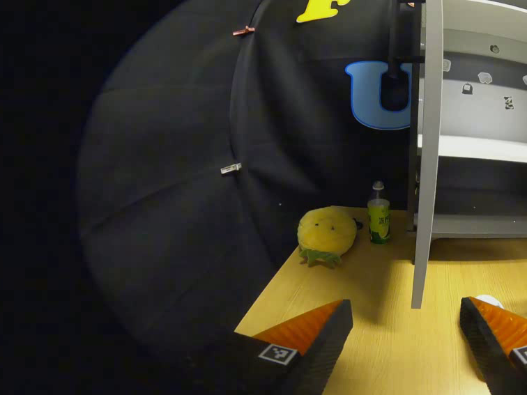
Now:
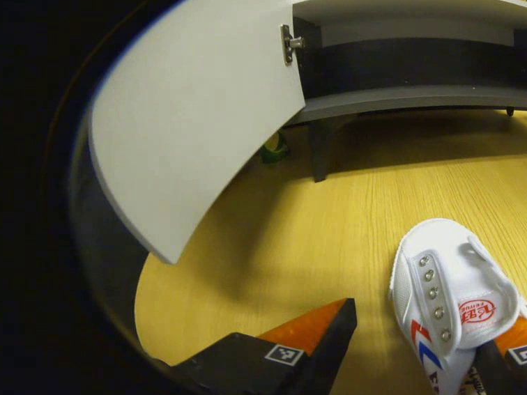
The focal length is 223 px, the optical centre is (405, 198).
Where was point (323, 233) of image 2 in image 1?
[424, 295]
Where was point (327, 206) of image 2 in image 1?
[424, 281]
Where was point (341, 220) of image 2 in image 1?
[434, 290]
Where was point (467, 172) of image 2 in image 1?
[500, 269]
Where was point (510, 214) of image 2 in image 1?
[518, 294]
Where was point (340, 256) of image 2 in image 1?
[435, 308]
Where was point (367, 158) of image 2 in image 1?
[444, 252]
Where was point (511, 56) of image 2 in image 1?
out of view
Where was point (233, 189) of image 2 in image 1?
[349, 255]
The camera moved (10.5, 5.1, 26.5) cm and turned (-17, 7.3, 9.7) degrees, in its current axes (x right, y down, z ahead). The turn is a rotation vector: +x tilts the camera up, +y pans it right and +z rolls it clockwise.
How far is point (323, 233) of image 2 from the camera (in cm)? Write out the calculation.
Match in image 1: (424, 295)
Lens distortion: too large to triangulate
Depth ≈ 24.2 cm
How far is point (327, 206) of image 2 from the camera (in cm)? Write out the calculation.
Match in image 1: (424, 281)
Lens distortion: too large to triangulate
Depth ≈ 27.8 cm
